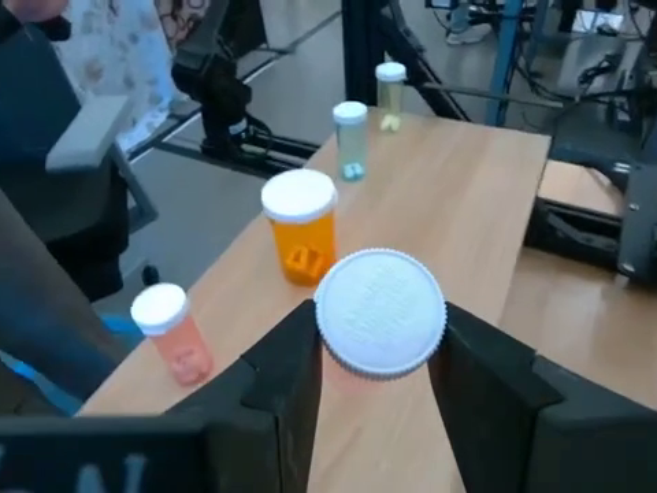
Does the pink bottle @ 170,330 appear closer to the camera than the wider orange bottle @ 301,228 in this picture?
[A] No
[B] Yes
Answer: B
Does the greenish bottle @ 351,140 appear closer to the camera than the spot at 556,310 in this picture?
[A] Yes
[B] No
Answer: A
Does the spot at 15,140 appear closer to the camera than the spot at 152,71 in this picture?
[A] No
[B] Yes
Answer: B
